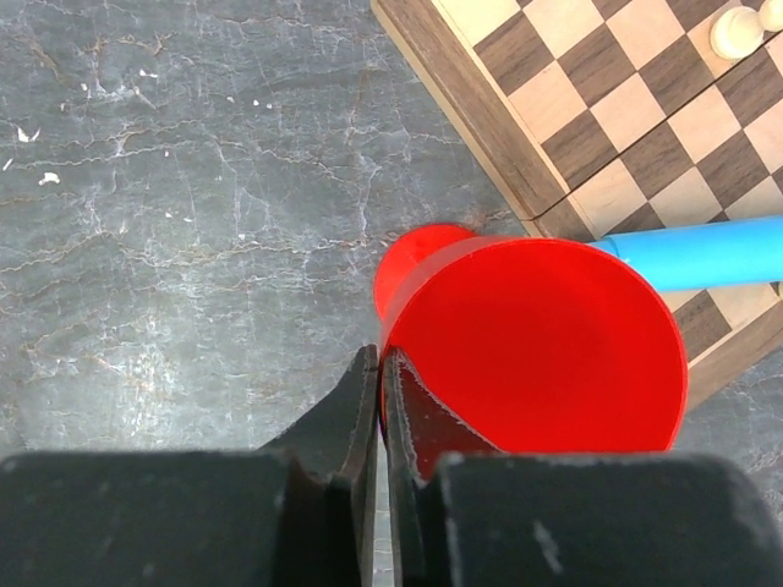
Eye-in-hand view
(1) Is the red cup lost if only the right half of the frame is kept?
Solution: No.
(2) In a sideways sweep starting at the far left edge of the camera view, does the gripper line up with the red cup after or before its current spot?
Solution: After.
